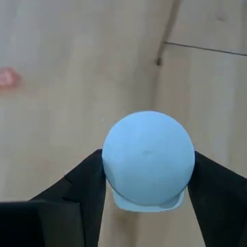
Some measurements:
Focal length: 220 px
Find the true width of the white medicine bottle near 147,158. Reply in plain English.
Answer:
A gripper closing on the white medicine bottle near 147,158 needs an opening of about 1.5 inches.
